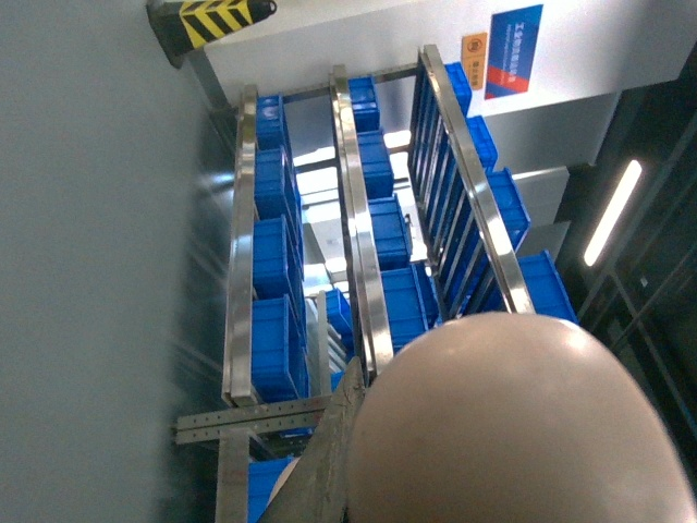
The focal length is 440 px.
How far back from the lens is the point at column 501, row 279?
About 170.8 centimetres
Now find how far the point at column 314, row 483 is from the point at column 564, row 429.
About 4.5 centimetres
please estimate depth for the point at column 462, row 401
About 7.7 centimetres
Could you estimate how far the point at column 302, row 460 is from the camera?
About 8.6 centimetres
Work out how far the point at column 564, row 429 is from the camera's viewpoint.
About 7.1 centimetres
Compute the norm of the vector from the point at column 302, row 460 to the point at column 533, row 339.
About 5.0 centimetres
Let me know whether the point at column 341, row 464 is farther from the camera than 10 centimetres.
No
